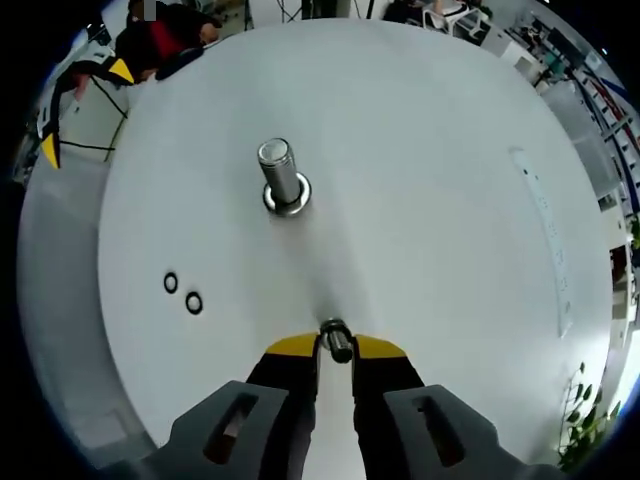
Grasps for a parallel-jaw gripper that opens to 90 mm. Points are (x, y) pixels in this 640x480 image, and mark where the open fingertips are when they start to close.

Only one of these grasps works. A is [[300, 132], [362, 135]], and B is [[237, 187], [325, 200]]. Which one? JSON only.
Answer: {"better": "B", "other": "misses"}

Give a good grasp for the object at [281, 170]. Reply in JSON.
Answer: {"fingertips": [[253, 191], [313, 171]]}

